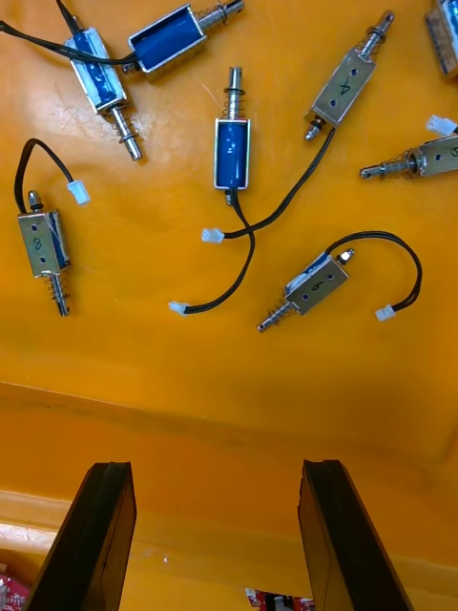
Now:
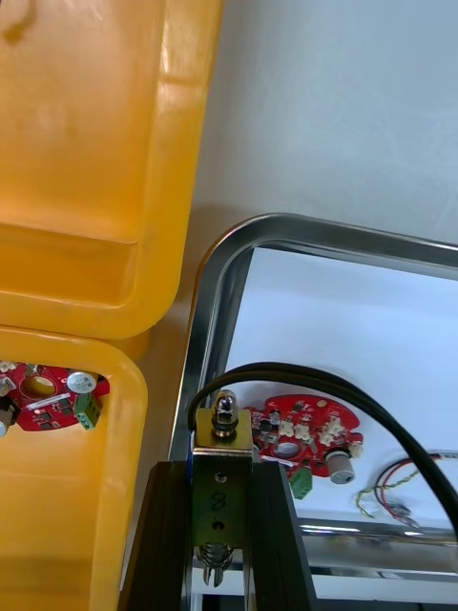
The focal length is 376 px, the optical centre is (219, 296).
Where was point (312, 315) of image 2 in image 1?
out of view
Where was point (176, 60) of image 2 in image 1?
out of view
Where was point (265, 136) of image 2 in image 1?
out of view
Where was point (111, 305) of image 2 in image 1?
out of view
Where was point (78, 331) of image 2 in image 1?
out of view
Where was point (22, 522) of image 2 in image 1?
out of view
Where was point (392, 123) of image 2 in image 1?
out of view
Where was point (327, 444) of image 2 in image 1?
out of view
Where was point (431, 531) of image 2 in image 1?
out of view
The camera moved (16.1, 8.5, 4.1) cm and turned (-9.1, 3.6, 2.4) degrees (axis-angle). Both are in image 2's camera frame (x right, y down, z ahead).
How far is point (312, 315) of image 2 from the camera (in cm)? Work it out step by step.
Same point in image 1: out of view, so can't triangulate
Depth by eye ≈ 22.1 cm
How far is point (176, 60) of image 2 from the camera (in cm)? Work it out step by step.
Same point in image 1: out of view, so can't triangulate
Depth by eye ≈ 11.1 cm
